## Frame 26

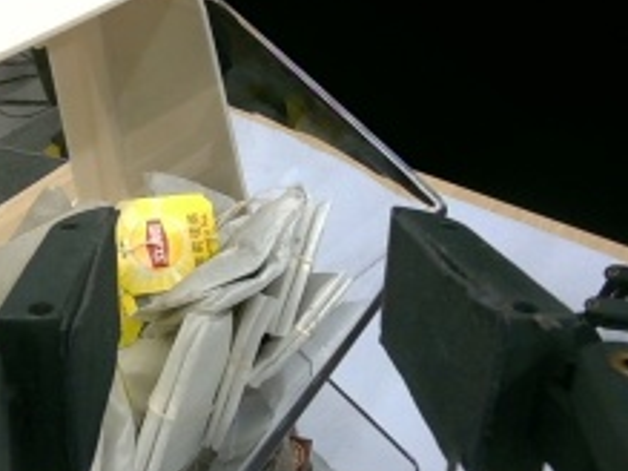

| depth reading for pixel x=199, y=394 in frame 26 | 14 centimeters |
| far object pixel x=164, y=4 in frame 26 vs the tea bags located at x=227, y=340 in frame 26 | pixel x=164, y=4 in frame 26 |
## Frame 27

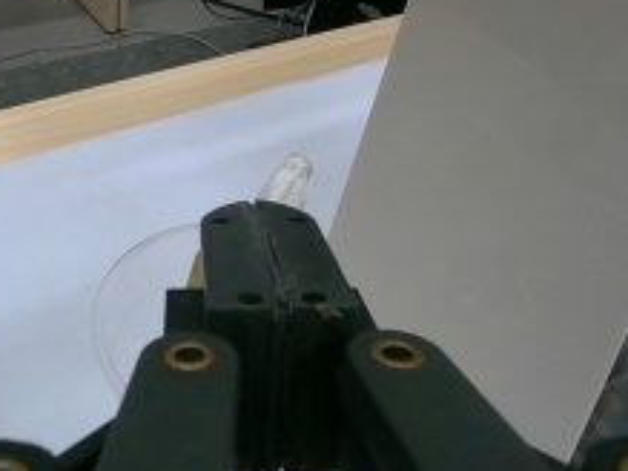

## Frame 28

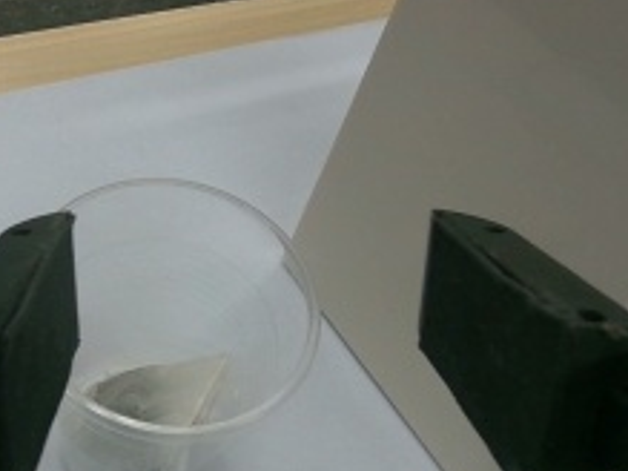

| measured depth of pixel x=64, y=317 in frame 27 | 26 centimeters |
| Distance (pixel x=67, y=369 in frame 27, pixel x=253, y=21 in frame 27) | 174 centimeters |
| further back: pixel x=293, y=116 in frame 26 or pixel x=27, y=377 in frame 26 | pixel x=293, y=116 in frame 26 |
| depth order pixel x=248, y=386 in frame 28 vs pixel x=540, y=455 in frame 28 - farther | pixel x=248, y=386 in frame 28 |
